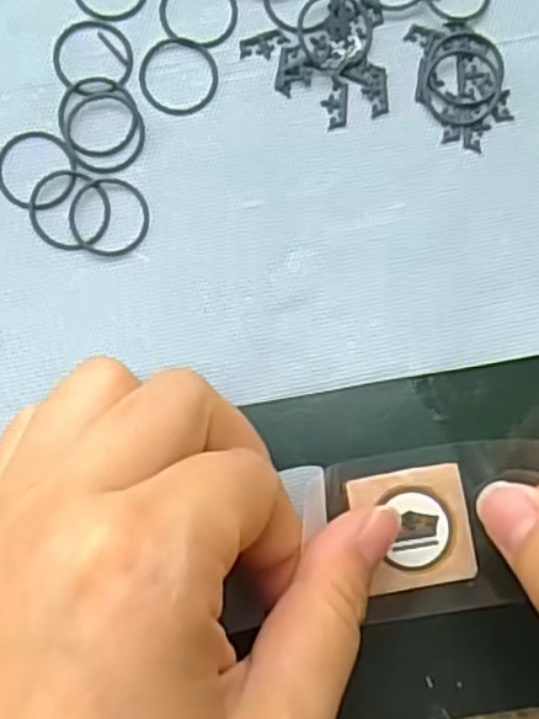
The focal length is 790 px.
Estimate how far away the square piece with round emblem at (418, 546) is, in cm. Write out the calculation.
Edge pixels: (400, 469), (422, 588)
Physical size ≈ 3.0 cm
Size in the image = √((422 − 400)² + (588 − 469)²) = 121 px
Depth = focal length × physical size ÷ size in the image = 790 × 3.0 ÷ 121 = 19.6 cm
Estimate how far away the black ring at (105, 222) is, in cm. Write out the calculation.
Edge pixels: (68, 218), (150, 218)
Physical size ≈ 2.1 cm
Size in the image = 150 − 68 = 82 px
Depth = focal length × physical size ÷ size in the image = 790 × 2.1 ÷ 82 = 20.2 cm
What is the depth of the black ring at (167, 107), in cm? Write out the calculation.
Edge pixels: (138, 76), (219, 76)
Physical size ≈ 2.1 cm
Size in the image = 219 − 138 = 81 px
Depth = focal length × physical size ÷ size in the image = 790 × 2.1 ÷ 81 = 20.5 cm
